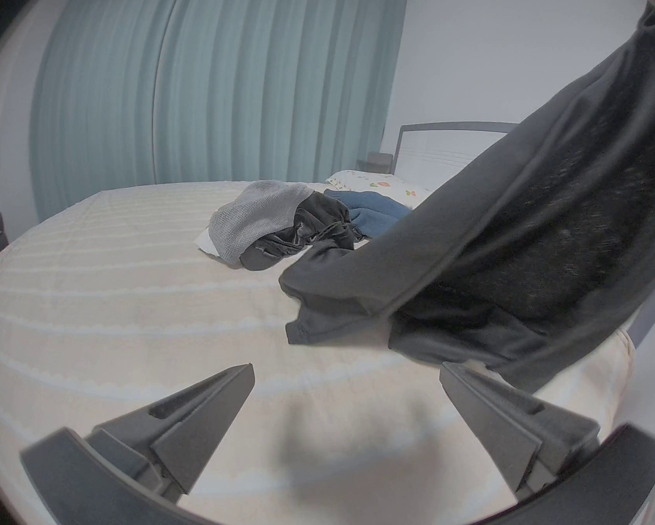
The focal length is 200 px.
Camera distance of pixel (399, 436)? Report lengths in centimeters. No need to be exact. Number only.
12

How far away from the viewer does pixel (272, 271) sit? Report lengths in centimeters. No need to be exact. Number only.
32

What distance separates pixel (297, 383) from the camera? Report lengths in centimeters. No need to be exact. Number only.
16

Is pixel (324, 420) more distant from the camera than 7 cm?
Yes.

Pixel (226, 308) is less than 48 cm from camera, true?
Yes.

